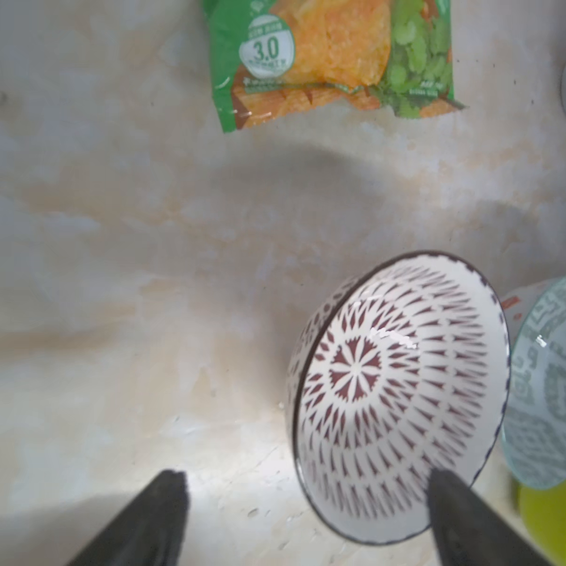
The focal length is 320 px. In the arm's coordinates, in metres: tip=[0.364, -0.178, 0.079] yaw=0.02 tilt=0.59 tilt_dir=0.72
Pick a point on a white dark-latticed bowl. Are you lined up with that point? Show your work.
White dark-latticed bowl: pixel (400, 362)
Going straight down, the gripper lands at: (232, 392)
Offset right in the picture: about 0.082 m
Offset up in the picture: about 0.009 m
Picture right, in the arm's axes = (cos(yaw), sin(yaw)) = (cos(0.02), sin(0.02)) = (1.000, 0.020)
Picture up, in the arm's axes = (-sin(yaw), cos(yaw)) = (-0.020, 1.000)
Move = offset right * picture right + offset up * picture up = 0.082 * (1.000, 0.020) + 0.009 * (-0.020, 1.000) = (0.082, 0.011) m
Target = tip + move = (0.364, -0.178) + (0.082, 0.011) = (0.446, -0.167) m
Distance to move = sqrt(0.082^2 + 0.011^2) = 0.083 m
Lined up (within 0.02 m)? 0.083 >= 0.02, so no
